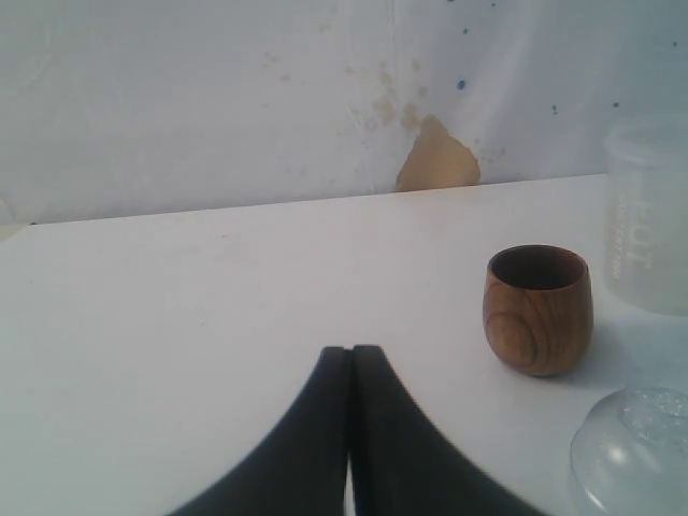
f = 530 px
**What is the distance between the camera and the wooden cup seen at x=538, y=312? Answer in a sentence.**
The wooden cup seen at x=538, y=312 is at a depth of 13.6 inches.

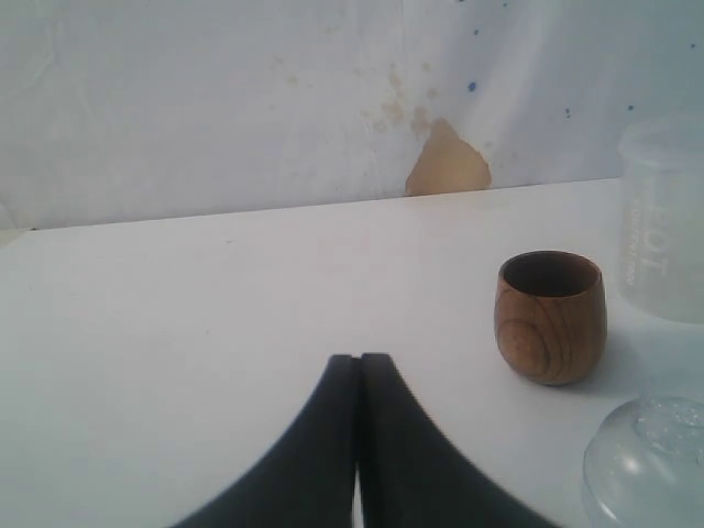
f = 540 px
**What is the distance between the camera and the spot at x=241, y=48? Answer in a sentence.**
The spot at x=241, y=48 is at a depth of 26.0 inches.

